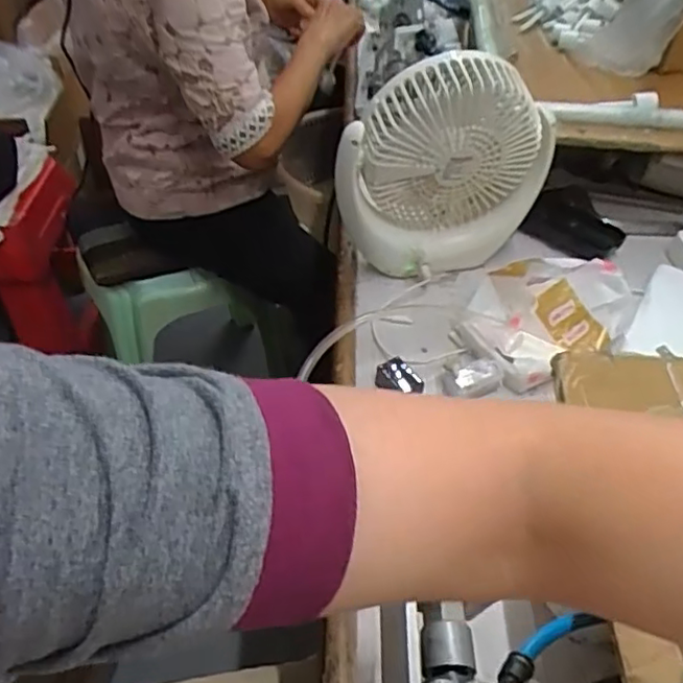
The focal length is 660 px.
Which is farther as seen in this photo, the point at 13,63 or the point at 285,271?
the point at 13,63

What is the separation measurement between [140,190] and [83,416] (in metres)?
0.884

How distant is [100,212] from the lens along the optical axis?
1.287 meters

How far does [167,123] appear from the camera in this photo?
926 millimetres

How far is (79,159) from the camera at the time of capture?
69.84 inches

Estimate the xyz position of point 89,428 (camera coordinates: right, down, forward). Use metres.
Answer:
(-0.064, 0.022, 0.167)

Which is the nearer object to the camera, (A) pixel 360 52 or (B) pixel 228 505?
(B) pixel 228 505

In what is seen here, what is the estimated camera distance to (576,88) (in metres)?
0.757

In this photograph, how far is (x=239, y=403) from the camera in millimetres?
182

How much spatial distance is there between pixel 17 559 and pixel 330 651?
31.7 centimetres

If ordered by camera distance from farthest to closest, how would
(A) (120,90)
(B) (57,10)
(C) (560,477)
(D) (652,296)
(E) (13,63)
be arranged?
(B) (57,10) > (E) (13,63) > (A) (120,90) > (D) (652,296) > (C) (560,477)

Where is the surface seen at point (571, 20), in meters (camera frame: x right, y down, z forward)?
(0.292, -0.407, 0.837)

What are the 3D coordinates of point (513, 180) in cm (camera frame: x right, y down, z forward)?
(16.6, -15.6, 63.8)

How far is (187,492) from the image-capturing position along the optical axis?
0.167 meters

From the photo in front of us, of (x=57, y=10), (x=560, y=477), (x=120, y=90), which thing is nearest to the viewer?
(x=560, y=477)

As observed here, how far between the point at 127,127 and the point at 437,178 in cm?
56.0

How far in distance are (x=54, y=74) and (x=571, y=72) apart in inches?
50.60

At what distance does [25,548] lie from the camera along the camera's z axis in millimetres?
154

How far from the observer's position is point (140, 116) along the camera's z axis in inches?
36.50

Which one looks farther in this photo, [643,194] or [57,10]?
[57,10]

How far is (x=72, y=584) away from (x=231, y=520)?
0.041m

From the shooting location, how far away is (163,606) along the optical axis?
16.9 cm

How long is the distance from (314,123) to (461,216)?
2.323ft
